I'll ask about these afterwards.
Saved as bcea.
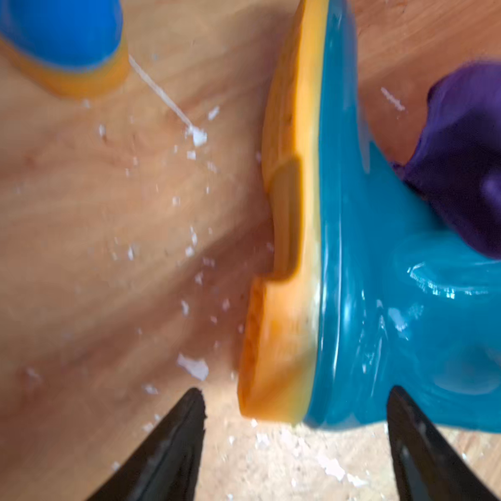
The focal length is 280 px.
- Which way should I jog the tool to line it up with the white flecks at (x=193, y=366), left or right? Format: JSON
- {"answer": "left"}
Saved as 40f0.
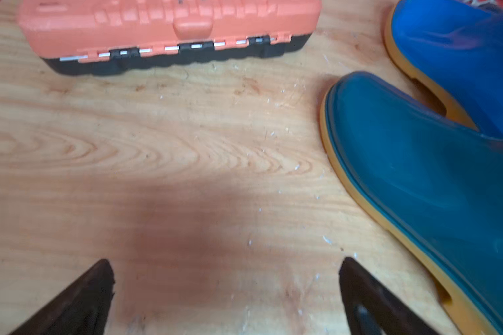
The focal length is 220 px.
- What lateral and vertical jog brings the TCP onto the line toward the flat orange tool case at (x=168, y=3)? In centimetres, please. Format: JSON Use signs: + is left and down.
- {"left_cm": 4.7, "down_cm": -10.2}
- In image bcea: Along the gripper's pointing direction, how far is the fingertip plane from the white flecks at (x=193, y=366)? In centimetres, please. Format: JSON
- {"answer_cm": 5.2}
